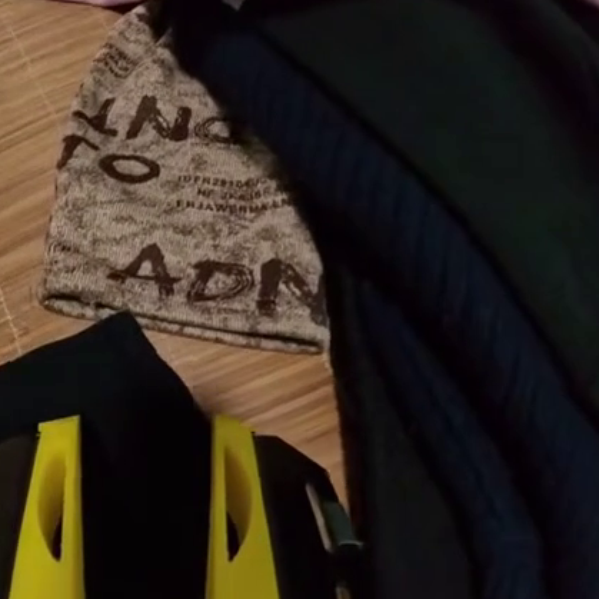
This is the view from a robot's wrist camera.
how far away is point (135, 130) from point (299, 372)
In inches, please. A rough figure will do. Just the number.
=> 10
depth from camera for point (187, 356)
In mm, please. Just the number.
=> 272
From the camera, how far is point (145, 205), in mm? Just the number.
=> 299
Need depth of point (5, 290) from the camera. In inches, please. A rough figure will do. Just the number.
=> 10
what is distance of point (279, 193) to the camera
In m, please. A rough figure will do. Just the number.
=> 0.32
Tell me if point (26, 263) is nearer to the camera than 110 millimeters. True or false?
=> False
